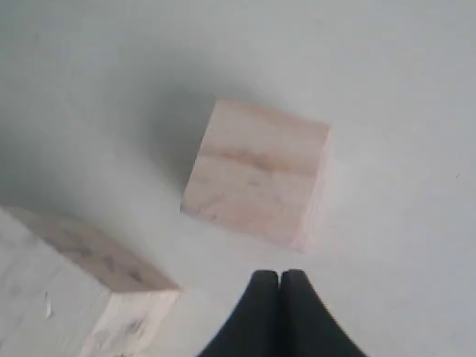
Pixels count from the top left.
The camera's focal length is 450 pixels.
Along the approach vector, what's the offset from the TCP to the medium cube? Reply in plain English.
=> In the gripper's forward direction, the gap from the tips to the medium cube measures 10 centimeters.
